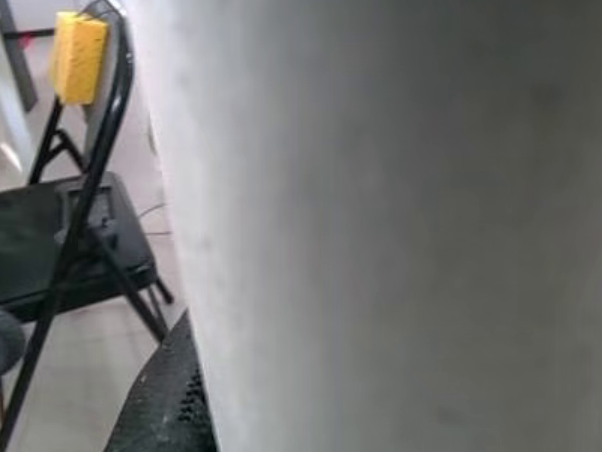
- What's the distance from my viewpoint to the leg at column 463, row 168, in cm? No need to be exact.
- 5 centimetres
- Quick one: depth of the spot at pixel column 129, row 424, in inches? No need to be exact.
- 3 inches
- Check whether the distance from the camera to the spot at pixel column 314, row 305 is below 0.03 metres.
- nope
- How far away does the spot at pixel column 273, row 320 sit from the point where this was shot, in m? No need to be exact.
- 0.06 metres
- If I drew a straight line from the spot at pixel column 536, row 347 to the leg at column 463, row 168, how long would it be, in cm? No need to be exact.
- 2 centimetres
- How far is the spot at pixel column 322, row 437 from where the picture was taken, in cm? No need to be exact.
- 6 centimetres
